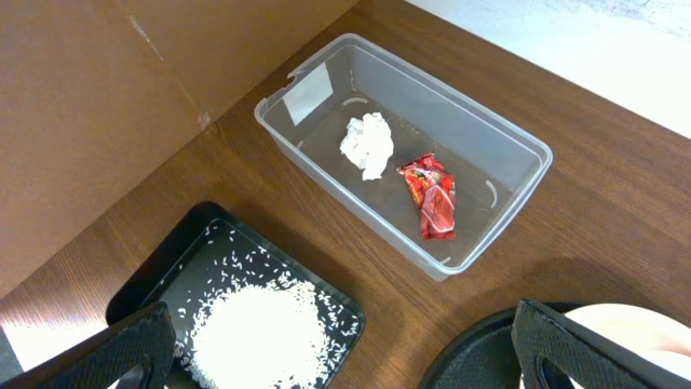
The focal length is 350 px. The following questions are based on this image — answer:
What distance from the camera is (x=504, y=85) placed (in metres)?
0.548

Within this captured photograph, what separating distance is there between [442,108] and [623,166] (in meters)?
0.263

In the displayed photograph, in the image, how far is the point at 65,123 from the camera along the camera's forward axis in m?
0.400

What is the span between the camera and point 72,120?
1.326ft

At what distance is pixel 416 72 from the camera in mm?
450

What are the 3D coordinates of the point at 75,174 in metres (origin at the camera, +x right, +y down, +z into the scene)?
(-0.351, -0.027, 0.446)

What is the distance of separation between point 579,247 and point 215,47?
1.794 feet

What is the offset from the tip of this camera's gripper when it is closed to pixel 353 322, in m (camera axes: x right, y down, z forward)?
(0.007, 0.115, 0.314)

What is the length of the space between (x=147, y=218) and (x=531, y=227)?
1.734ft

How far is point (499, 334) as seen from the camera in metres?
0.392

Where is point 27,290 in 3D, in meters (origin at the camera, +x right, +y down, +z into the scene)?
(-0.439, 0.130, 0.476)

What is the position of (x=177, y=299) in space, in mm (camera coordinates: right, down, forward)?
(-218, 134, 446)

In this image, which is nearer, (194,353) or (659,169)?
(194,353)

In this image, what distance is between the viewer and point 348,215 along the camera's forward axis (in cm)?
47.5

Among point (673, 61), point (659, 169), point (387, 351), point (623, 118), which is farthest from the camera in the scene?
point (623, 118)

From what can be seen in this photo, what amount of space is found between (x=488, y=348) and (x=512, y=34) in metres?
0.471

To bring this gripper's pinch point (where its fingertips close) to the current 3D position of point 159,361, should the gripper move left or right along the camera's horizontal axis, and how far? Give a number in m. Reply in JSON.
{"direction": "left", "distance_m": 0.047}

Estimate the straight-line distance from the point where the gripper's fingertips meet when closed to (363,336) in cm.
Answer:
33.9

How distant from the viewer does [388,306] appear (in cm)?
41.9

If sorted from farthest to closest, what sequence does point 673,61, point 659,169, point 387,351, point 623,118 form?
point 623,118 > point 659,169 > point 673,61 > point 387,351

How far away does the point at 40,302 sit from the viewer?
0.466 meters

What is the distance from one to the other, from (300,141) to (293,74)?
105 millimetres

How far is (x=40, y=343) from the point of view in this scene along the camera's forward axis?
1.452 feet

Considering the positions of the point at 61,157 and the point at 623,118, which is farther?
the point at 623,118

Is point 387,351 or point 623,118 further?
point 623,118

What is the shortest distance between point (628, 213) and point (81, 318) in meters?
0.718

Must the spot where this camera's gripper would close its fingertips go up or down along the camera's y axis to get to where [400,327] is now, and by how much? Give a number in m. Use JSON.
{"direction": "down", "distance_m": 0.120}
